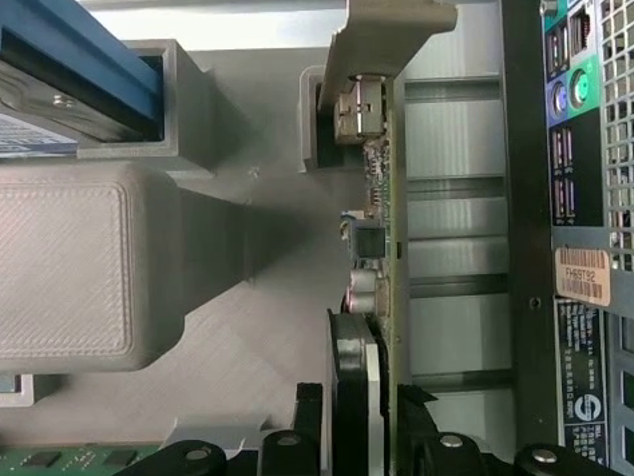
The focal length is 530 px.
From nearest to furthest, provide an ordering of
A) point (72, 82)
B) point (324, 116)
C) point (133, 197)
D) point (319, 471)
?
point (133, 197) → point (319, 471) → point (72, 82) → point (324, 116)

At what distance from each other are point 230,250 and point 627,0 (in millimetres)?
139

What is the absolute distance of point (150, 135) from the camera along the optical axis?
17.2cm

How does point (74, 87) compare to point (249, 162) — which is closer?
point (74, 87)

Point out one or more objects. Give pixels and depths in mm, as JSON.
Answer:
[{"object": "gpu", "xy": [371, 237], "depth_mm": 144}]

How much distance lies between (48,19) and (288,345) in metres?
0.14

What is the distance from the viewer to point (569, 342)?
19.6cm

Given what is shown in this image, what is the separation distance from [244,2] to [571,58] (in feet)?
0.42

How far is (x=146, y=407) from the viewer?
0.21 metres

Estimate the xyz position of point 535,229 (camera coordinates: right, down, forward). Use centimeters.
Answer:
(8.3, -0.3, 19.5)

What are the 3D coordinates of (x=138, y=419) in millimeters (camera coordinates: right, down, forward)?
(-72, 73, 213)

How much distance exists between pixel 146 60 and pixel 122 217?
122mm

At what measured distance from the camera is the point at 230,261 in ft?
0.58

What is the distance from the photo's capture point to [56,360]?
0.07m

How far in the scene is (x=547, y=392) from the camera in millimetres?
197

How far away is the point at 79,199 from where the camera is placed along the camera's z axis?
0.231ft

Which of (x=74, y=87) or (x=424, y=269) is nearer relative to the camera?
(x=74, y=87)

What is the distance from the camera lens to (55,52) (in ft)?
0.37
